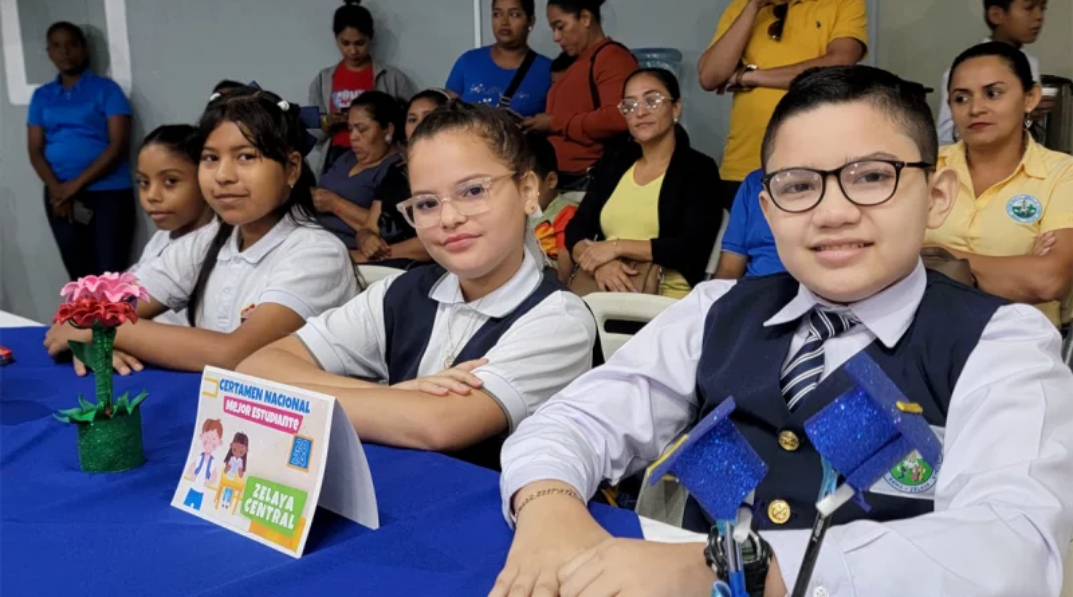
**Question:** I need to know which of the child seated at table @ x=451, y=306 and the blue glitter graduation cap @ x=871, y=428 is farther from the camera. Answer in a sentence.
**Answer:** Of the child seated at table @ x=451, y=306 and the blue glitter graduation cap @ x=871, y=428, the one sitting further away is the child seated at table.

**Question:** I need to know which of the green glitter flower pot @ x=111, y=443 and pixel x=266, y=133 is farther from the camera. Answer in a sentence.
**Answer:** Of the green glitter flower pot @ x=111, y=443 and pixel x=266, y=133, the one sitting further away is pixel x=266, y=133.

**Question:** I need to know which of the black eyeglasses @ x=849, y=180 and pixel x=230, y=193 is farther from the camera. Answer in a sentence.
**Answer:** Of the black eyeglasses @ x=849, y=180 and pixel x=230, y=193, the one sitting further away is pixel x=230, y=193.

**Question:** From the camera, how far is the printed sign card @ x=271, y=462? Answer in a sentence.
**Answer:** From where the picture was taken, the printed sign card @ x=271, y=462 is about 122.9 cm away.

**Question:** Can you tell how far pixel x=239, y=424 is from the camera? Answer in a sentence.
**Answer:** The estimated depth of pixel x=239, y=424 from the camera is 127.2 cm.

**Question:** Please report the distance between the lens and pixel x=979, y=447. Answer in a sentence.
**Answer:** Pixel x=979, y=447 has a depth from the camera of 113.9 cm.

